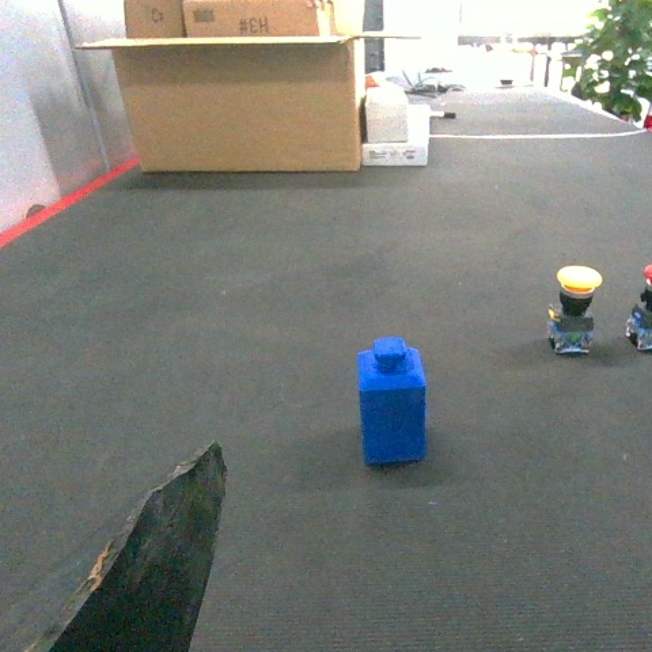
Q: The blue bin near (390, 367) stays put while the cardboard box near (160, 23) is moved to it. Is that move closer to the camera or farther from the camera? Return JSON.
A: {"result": "closer"}
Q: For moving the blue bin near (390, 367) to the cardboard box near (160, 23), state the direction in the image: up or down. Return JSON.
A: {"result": "up"}
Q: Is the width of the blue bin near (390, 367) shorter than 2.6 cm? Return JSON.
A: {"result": false}
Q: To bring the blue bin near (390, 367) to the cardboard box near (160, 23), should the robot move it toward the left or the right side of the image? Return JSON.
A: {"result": "left"}
